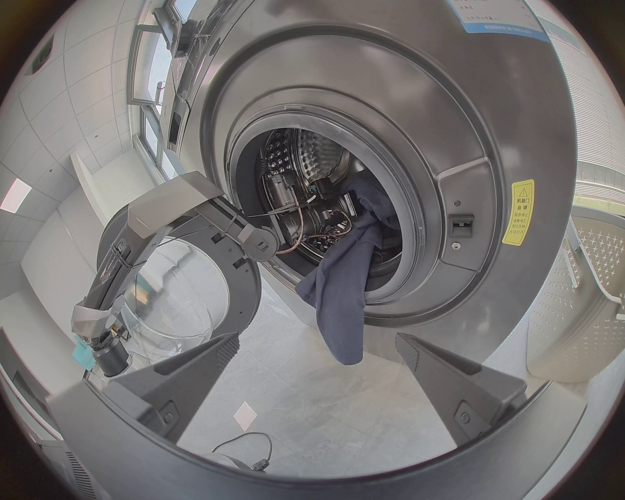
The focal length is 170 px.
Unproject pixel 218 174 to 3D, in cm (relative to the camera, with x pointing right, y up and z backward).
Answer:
(-17.7, 14.1, -27.6)

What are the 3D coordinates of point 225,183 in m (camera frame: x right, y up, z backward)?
(-0.168, 0.127, -0.289)

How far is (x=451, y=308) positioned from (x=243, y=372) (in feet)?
2.593

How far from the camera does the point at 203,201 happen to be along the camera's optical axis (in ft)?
0.688

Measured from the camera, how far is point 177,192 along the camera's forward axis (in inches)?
7.59

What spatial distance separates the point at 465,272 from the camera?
0.134 meters

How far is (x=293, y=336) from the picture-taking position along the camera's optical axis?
26.28 inches

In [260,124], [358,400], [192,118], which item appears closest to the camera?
[260,124]

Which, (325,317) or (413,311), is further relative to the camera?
(325,317)

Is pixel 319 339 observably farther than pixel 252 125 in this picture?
Yes

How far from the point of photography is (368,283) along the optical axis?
0.947ft

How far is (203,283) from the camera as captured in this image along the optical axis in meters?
0.349

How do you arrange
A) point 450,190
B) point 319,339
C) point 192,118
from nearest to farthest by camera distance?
1. point 450,190
2. point 192,118
3. point 319,339

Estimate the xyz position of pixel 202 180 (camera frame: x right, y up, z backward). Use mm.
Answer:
(-172, 108, -223)

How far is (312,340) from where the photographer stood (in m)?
0.611

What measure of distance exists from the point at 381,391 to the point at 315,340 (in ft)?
0.997

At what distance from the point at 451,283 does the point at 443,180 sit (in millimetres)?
117

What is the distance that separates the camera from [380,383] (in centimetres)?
38.5

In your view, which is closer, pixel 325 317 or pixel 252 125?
pixel 252 125

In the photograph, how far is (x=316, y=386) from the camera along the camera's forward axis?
17.93 inches

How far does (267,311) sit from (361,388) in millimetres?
615

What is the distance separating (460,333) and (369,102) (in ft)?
0.994

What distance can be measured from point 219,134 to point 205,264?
10.48 inches
